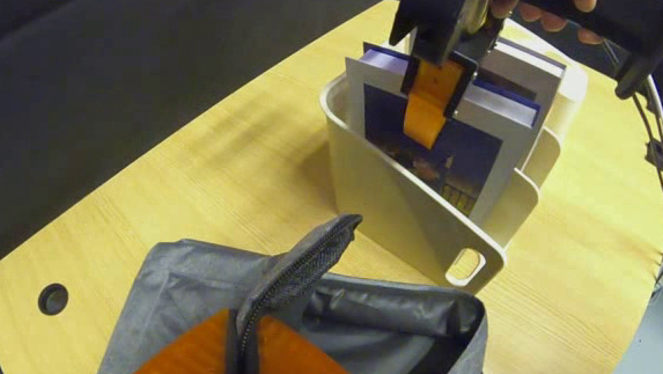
the book at pixel <452, 141> distance from lens - 11.6 in.
the bookshelf at pixel <420, 204> distance from lens - 13.3 in.
the spot at pixel <369, 357> distance from lens - 13.5 in.
